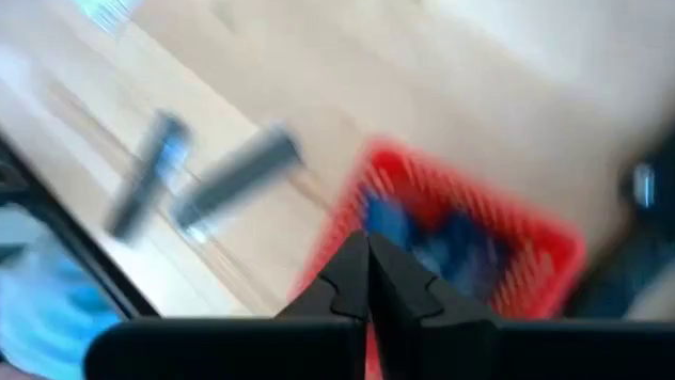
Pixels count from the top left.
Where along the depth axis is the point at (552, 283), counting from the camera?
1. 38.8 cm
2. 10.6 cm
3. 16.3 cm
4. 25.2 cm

3

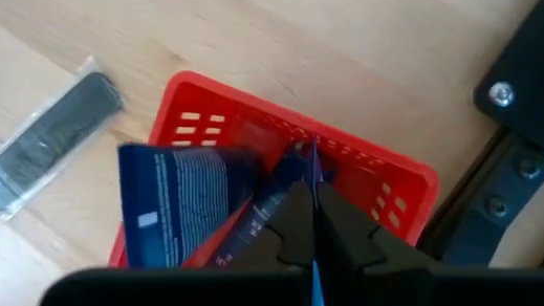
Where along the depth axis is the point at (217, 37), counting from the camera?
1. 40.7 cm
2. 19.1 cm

2

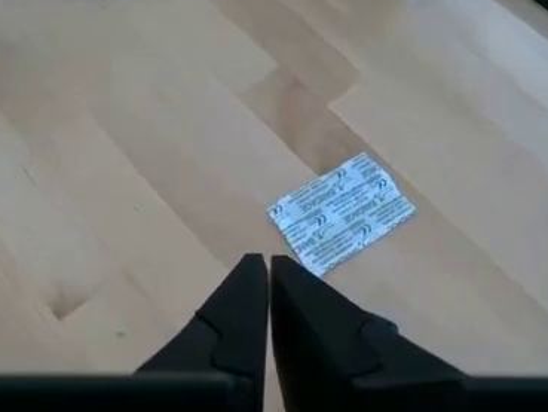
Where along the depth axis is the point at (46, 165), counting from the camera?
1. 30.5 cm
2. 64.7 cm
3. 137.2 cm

1

